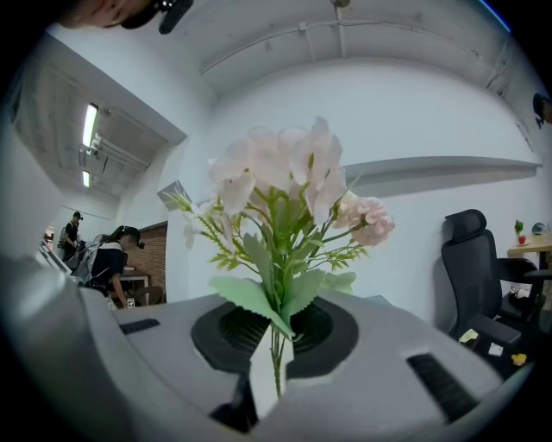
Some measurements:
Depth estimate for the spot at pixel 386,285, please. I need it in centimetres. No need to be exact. 54
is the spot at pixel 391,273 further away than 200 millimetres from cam yes
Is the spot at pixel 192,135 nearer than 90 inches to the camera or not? yes
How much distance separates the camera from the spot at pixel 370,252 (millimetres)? 615
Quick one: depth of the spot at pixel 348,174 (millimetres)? 696
